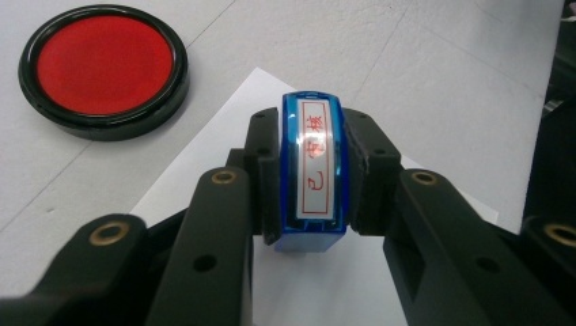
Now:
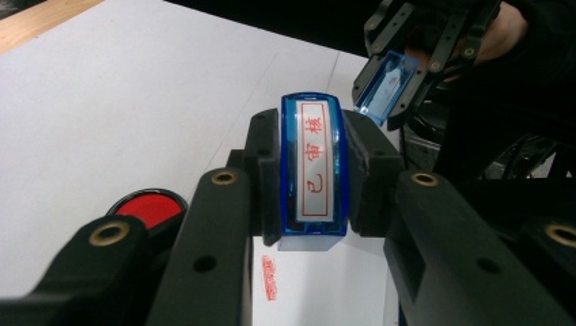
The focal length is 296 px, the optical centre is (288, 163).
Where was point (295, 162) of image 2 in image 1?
moved
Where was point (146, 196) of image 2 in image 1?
[115, 17]
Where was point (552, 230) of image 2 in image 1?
on the gripper
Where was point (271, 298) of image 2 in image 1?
hidden
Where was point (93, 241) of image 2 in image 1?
on the gripper
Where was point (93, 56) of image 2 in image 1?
out of view
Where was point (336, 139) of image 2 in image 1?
moved
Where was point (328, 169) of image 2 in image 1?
moved
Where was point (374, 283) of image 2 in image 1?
hidden
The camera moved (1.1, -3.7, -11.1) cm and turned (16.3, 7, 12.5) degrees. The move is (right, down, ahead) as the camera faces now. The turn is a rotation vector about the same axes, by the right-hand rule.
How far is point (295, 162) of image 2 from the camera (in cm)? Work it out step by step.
In image 1: it moved, so can't triangulate
Depth ≈ 10.0 cm
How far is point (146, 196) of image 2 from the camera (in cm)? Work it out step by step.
In image 1: (115, 17)
Lens distortion: small
Corrected for the turn = (115, 17) rotated by (-16.3, -7, -12.5) degrees = (59, 146)
Parallax in x = 59 - 146 = -87 px
Pixels from centre = 59 - 288 = -229 px
Depth = (focal length × move right - pixels from centre × move ahead) / parallax = (296 × 1.1 - (-229) × (-11.1)) / (-87) = (325.6 - 2541.9) / (-87) = -2216.3 / (-87) = 25.5 cm
